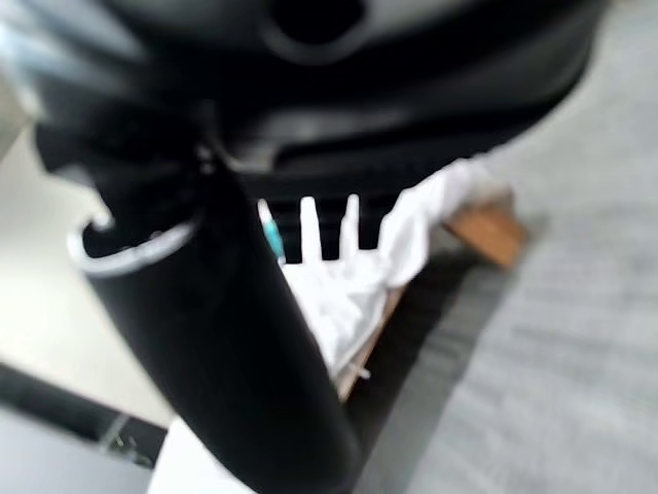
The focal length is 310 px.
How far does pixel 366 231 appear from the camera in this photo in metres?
0.16

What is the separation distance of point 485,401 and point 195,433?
3.153ft

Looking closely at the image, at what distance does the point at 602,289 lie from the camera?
0.71 metres

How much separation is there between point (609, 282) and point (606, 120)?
54.6cm

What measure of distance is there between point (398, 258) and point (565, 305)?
421 mm

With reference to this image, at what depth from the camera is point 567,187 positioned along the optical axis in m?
0.94

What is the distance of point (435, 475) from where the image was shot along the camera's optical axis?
2.879ft

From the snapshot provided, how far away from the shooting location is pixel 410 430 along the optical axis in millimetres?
1053

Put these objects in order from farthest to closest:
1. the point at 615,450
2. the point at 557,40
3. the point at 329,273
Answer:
the point at 329,273
the point at 615,450
the point at 557,40

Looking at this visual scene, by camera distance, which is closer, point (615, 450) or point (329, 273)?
point (615, 450)

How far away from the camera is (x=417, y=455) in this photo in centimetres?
97.2

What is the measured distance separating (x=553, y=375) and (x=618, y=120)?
0.75m

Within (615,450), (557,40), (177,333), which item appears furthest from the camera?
(615,450)

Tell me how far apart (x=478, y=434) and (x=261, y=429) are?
3.108ft

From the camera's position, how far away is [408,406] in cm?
111.6

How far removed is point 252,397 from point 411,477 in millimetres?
1122

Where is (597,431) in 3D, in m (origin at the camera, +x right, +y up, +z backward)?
(0.518, -0.335, -0.592)

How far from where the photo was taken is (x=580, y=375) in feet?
2.20

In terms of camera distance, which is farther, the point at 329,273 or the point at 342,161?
the point at 329,273

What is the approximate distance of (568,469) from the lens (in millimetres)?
605

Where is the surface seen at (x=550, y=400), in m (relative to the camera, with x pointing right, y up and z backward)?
(0.500, -0.322, -0.699)

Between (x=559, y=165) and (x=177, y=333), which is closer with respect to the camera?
(x=177, y=333)

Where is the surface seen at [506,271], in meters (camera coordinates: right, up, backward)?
(0.569, -0.043, -0.995)
